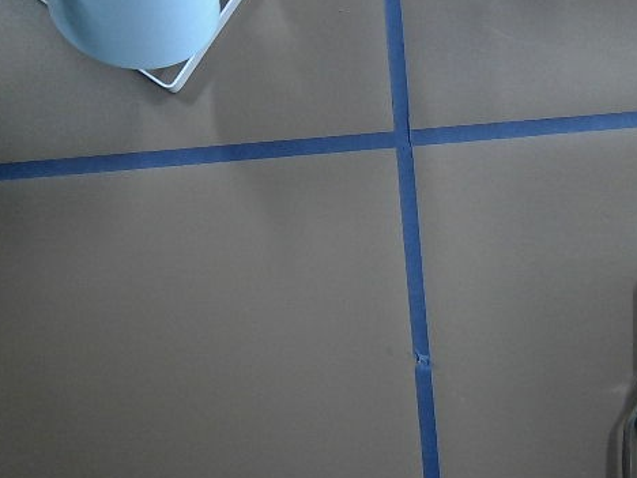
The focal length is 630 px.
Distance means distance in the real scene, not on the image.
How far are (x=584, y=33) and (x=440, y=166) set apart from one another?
0.392 feet

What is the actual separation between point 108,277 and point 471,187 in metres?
0.22

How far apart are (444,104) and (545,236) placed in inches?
3.98

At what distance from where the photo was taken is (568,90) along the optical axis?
38.0cm

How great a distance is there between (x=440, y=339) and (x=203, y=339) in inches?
5.63

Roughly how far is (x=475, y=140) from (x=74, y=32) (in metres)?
0.23

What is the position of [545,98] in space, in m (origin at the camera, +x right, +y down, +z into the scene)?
(0.137, -0.085, 0.380)

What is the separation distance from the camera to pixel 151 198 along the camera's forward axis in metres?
0.38

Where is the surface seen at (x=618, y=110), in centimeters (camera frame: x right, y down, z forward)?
(18.3, -7.8, 38.0)

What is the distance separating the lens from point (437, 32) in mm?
379

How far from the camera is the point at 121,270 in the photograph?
382mm

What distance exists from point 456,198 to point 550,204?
0.06 meters

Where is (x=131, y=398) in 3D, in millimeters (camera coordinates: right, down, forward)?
(-112, 95, 383)

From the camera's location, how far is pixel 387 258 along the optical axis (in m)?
0.38

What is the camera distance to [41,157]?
1.247ft

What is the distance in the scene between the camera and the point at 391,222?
15.01 inches

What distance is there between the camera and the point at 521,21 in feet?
1.24

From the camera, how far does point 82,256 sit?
0.38 metres
